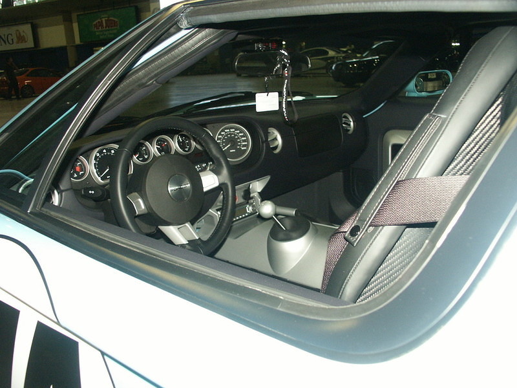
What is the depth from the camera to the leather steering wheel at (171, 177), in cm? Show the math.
Edge pixels: (173, 116), (174, 244)
Physical size across the view ~ 32.0 cm
Apparent size = sqrt((174 - 173)**2 + (244 - 116)**2) = 128 px
Focal length ~ 520 px
Depth = focal length * physical size / apparent size = 520 * 32.0 / 128 = 130.0 cm
